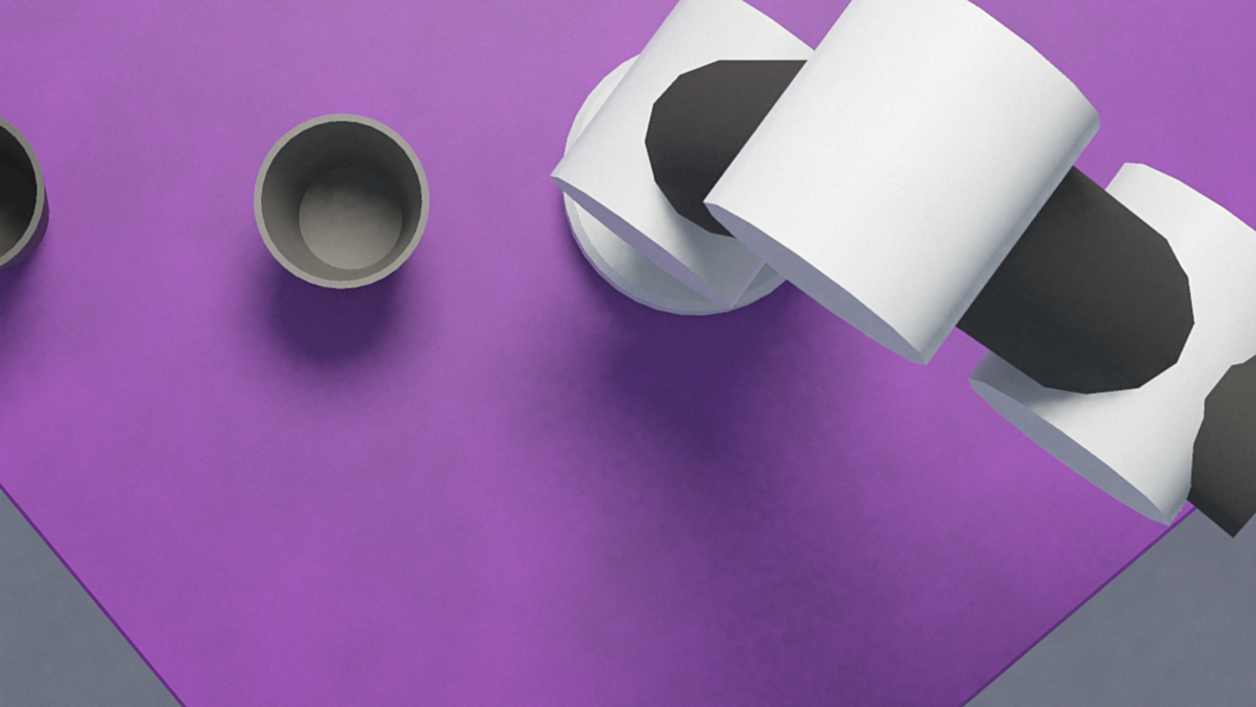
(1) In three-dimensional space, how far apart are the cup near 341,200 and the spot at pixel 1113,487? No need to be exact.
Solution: 0.4 metres.
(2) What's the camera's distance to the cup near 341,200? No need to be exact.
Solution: 1.7 metres.
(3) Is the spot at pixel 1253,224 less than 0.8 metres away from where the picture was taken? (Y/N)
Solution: N.
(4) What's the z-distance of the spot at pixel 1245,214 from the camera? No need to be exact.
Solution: 1.7 metres.
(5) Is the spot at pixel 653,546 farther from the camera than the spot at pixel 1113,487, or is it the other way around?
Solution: The spot at pixel 653,546.
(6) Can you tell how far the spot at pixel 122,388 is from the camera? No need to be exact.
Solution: 1.7 metres.
